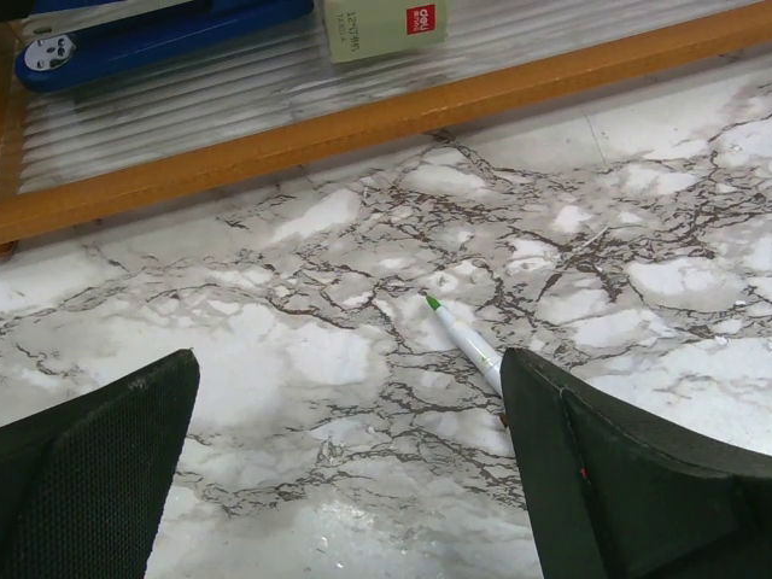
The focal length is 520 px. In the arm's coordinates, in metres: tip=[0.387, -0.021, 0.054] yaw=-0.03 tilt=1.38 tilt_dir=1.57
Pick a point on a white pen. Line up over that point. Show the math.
White pen: pixel (484, 356)
Going straight down, the gripper lands at: (364, 404)
Offset right in the image: about 0.043 m
Offset up in the image: about 0.015 m
Image right, in the arm's axes = (cos(yaw), sin(yaw)) = (cos(-0.03), sin(-0.03)) = (1.000, -0.030)
Image up, in the arm's axes = (-sin(yaw), cos(yaw)) = (0.030, 1.000)
Move = offset right * image right + offset up * image up = 0.043 * (1.000, -0.030) + 0.015 * (0.030, 1.000) = (0.043, 0.014) m
Goal = tip + move = (0.387, -0.021) + (0.043, 0.014) = (0.430, -0.007) m
Length of the move = sqrt(0.043^2 + 0.014^2) = 0.045 m
Already lined up (within 0.02 m)? 0.045 >= 0.02, so no
